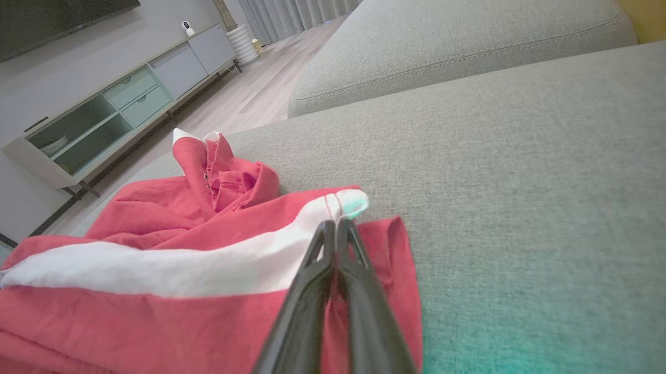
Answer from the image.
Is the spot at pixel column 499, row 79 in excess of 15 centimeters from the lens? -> yes
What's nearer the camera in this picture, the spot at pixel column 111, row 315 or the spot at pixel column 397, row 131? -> the spot at pixel column 111, row 315
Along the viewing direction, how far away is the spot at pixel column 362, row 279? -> 7.1 centimeters
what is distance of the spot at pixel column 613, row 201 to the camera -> 9.7 centimeters
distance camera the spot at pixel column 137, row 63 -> 215.4 centimeters
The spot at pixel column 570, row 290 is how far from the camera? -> 8.3 centimeters
